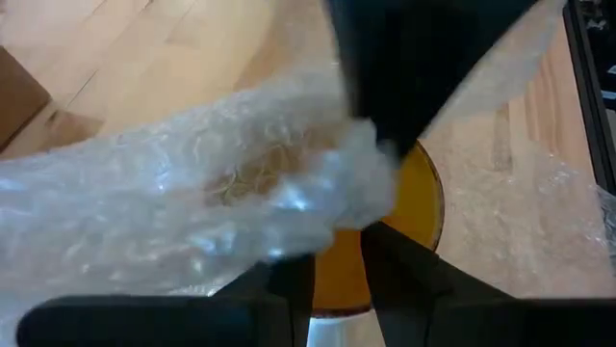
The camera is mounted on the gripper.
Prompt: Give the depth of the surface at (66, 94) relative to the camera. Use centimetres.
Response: Approx. 26.9 cm.

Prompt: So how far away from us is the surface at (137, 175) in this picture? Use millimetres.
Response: Approx. 229 mm.

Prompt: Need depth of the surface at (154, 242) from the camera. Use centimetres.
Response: Approx. 20.5 cm.

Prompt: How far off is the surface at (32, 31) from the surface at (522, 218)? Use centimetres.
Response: Approx. 47.3 cm.

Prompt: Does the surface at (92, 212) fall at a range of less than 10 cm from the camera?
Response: No.

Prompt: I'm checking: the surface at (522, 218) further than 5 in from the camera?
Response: Yes.

